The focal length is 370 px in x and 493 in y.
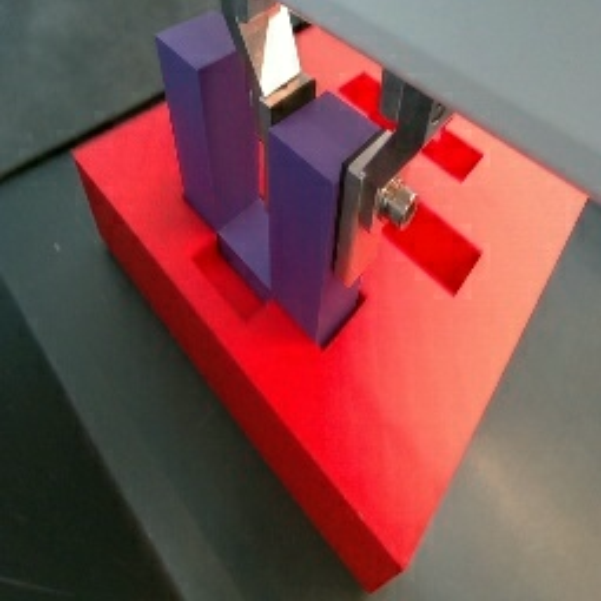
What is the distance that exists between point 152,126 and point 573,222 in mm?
263

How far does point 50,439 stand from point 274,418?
9.6 centimetres

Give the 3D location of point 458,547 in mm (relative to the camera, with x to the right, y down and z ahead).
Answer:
(77, 91, 181)

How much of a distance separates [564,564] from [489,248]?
0.408ft

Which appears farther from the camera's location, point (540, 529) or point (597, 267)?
point (597, 267)

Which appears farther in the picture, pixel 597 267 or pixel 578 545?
pixel 597 267

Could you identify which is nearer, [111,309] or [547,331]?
[111,309]

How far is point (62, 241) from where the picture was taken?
0.811ft

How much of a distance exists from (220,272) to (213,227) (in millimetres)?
18

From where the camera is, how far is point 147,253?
185 mm

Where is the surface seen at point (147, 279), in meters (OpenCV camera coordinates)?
(-0.086, -0.009, 0.206)

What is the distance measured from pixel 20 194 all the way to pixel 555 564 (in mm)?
374

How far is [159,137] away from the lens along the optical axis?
0.734 feet

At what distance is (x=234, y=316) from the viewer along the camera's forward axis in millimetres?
167

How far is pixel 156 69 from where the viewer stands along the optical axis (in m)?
0.328

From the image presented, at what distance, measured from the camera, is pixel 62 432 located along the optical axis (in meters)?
0.166

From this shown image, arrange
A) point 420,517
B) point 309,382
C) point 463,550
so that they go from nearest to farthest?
1. point 420,517
2. point 309,382
3. point 463,550

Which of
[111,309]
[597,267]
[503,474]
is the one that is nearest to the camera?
[503,474]

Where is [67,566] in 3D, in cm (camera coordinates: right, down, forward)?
(-7.4, 6.3, 11.4)

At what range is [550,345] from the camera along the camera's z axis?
0.247 m

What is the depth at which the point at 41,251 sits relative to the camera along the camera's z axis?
24.1 cm

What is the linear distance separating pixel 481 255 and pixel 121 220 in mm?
195

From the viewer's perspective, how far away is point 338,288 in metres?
0.155
